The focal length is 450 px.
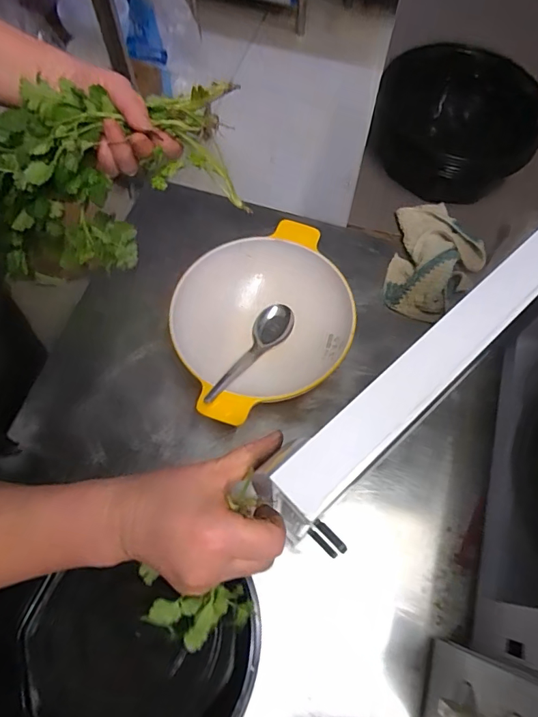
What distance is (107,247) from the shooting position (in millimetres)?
499

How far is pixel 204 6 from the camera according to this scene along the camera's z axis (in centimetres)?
217.9

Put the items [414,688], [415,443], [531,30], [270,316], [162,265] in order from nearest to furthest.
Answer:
[414,688] → [415,443] → [270,316] → [162,265] → [531,30]

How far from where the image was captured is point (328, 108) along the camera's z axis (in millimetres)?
1764

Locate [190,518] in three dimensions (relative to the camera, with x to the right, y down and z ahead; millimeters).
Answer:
(-44, 95, 265)

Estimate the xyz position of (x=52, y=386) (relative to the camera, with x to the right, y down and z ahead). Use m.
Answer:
(-0.231, 0.033, 0.514)

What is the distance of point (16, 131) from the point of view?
1.353 feet

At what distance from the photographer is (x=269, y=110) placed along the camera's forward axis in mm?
1717

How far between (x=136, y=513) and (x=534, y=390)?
1.372 feet

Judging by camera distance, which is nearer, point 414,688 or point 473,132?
point 414,688

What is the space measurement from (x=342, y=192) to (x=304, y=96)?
0.43 meters

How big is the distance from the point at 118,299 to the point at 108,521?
36.1cm

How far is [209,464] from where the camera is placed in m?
0.30

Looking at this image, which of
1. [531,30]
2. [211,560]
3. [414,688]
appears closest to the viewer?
[211,560]

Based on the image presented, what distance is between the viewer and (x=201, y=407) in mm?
436

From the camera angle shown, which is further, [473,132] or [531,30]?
[531,30]

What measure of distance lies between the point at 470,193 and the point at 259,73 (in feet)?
4.94

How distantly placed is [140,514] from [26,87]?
35.9 cm

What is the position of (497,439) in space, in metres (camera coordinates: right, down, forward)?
(0.256, 0.091, 0.468)

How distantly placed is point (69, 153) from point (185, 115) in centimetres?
10.6

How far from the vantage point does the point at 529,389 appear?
0.47 m

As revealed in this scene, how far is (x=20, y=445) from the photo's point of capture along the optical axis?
0.46 meters

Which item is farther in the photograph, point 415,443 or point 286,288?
point 286,288
